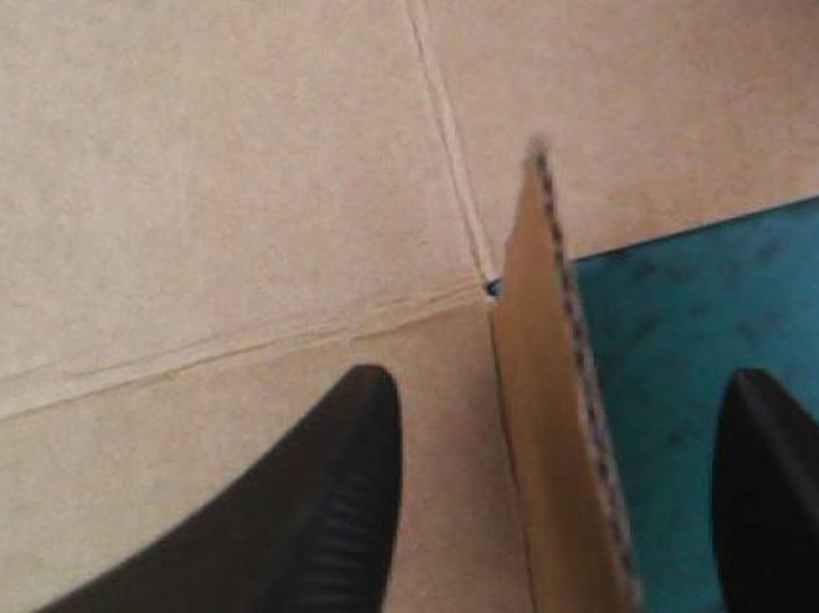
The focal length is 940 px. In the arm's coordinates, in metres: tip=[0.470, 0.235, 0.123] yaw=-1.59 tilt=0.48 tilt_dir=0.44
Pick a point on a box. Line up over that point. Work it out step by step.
Box: pixel (235, 130)
Where the gripper would land: (605, 390)
Error right in the picture ≈ -0.073 m
Error up in the picture ≈ 0.046 m
Picture right, in the arm's axes = (cos(yaw), sin(yaw)) = (cos(-1.59), sin(-1.59)) = (-0.019, -1.000)
Picture up, in the arm's axes = (-sin(yaw), cos(yaw)) = (1.000, -0.019)
Move = error right × picture right + error up × picture up = -0.073 × (-0.019, -1.000) + 0.046 × (1.000, -0.019) = (0.047, 0.072) m
Target = tip + move = (0.470, 0.235) + (0.047, 0.072) = (0.517, 0.307) m
Length of the move = √(0.047² + 0.072²) = 0.086 m
Already lined up (within 0.02 m)? 0.086 ≥ 0.02, so no
